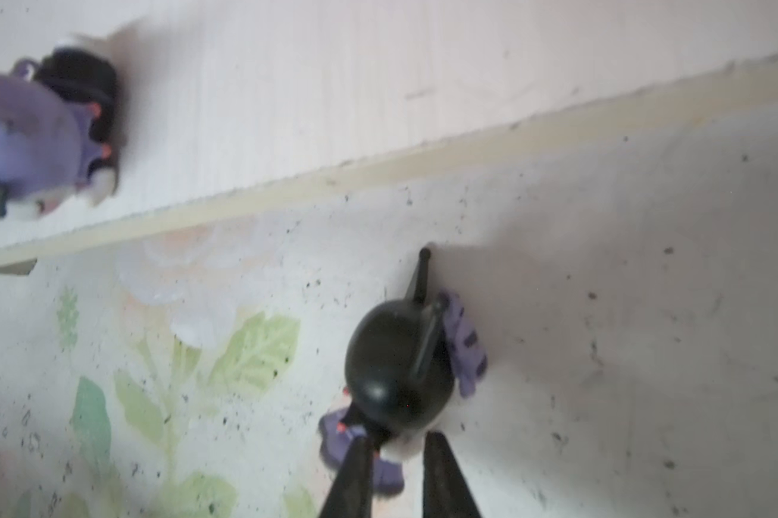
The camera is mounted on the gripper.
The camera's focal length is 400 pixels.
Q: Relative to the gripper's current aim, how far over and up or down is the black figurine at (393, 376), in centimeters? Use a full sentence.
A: The lateral and vertical move bringing the gripper in line with the black figurine at (393, 376) is 0.0 cm right and 0.6 cm up.
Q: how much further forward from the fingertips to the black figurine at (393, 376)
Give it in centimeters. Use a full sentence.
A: The black figurine at (393, 376) lies ahead of the gripper tips, along the gripper axis, by 1.7 cm.
